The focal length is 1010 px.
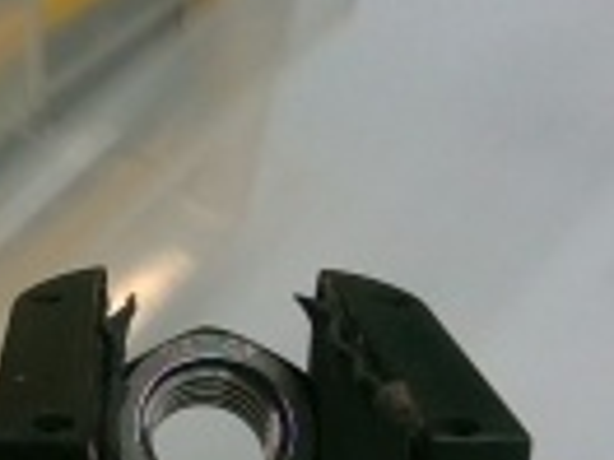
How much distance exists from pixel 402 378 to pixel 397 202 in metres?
0.34

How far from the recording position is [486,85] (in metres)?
0.49

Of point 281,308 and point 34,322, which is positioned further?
point 281,308

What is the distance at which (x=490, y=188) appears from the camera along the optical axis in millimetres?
436

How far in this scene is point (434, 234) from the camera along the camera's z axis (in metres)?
0.41

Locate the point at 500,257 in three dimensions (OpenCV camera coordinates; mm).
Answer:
(71, 12, 407)

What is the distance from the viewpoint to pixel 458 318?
1.253ft

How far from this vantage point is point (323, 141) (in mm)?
445

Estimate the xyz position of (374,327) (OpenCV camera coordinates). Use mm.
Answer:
(6, 9, 94)

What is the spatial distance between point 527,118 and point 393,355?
0.40 meters

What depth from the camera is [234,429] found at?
33.2cm

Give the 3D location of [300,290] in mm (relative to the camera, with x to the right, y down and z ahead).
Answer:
(-4, 23, 382)

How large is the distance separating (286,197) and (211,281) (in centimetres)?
5.6

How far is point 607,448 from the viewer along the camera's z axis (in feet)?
1.15

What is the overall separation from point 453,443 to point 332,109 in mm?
391

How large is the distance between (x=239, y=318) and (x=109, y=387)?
274 mm

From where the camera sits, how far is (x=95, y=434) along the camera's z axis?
0.08 meters

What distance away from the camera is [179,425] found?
329 millimetres

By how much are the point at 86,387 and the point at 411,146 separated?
14.81 inches
